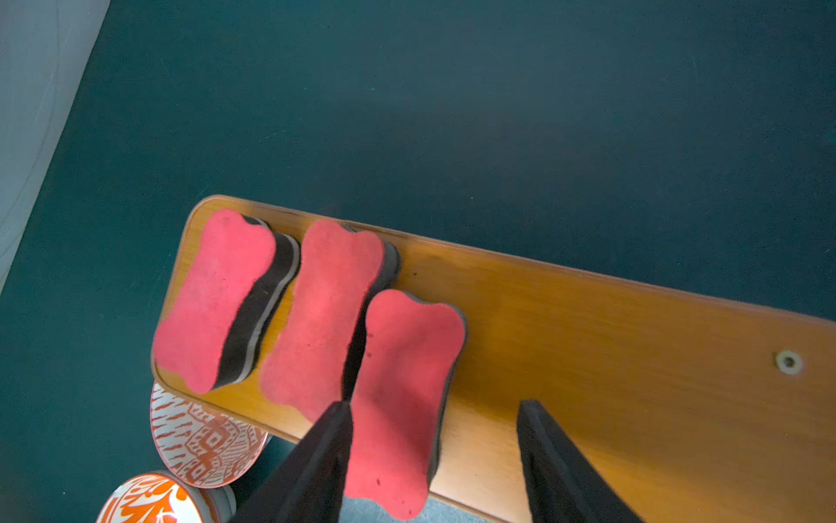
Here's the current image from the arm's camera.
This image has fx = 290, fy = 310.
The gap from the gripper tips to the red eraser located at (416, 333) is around 2.9 centimeters.
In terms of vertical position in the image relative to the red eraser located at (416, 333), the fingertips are further down.
